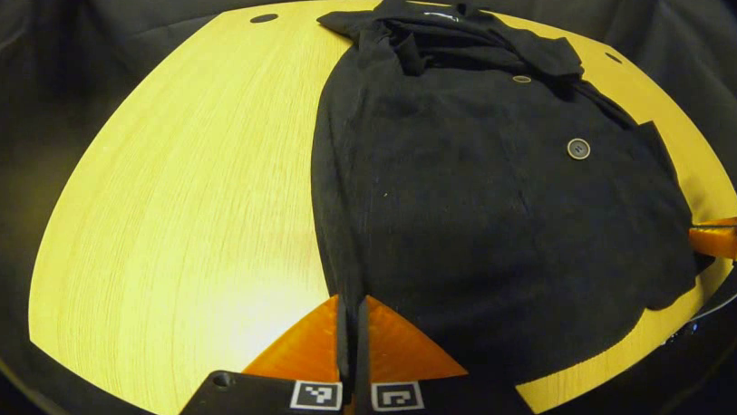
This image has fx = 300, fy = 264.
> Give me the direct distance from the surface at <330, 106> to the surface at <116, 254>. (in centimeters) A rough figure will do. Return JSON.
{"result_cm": 21}
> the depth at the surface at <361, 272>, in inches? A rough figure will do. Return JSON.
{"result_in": 6}
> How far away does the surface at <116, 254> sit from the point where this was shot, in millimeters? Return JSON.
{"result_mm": 137}
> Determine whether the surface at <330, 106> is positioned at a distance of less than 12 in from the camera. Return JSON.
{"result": true}
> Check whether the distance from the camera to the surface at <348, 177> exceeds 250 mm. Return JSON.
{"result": false}
